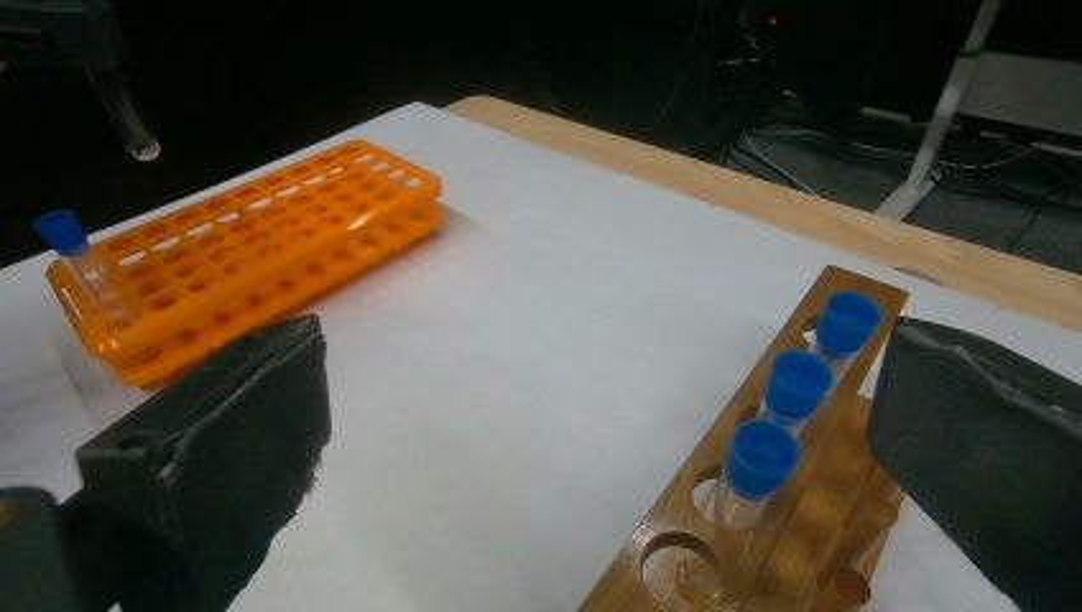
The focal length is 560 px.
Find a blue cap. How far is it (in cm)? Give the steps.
Pixel: (764, 452)
Endpoints: (735, 487), (781, 426)
Span in the image = √((781 - 735)² + (487 - 426)²) = 76 px
Real span ≈ 2.0 cm
Distance = focal length × real span / span in the image = 560 × 2.0 / 76 = 14.7 cm
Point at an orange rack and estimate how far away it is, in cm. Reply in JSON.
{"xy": [213, 269], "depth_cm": 34.7}
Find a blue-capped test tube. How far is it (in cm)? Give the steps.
Pixel: (57, 225)
Endpoints: (48, 214), (131, 320)
Span in the image = √((131 - 48)² + (320 - 214)²) = 135 px
Real span ≈ 6.9 cm
Distance = focal length × real span / span in the image = 560 × 6.9 / 135 = 28.6 cm
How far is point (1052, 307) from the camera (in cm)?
36.8
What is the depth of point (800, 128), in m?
1.93
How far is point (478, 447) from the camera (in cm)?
29.2
